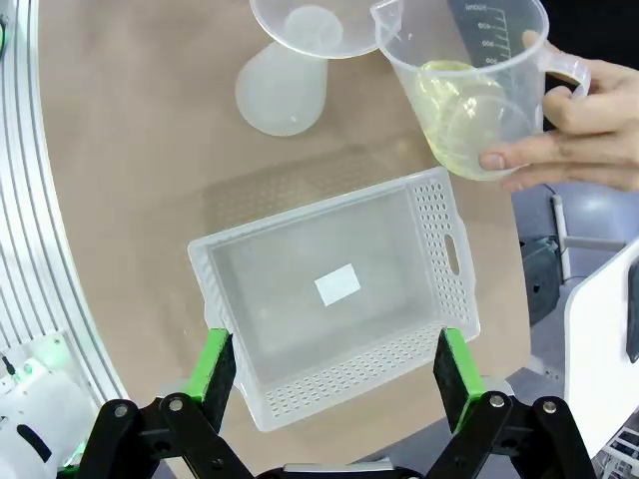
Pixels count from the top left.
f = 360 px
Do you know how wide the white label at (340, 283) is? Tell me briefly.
Around 0.034 m, I'd say.

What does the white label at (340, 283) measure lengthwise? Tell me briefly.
0.050 m.

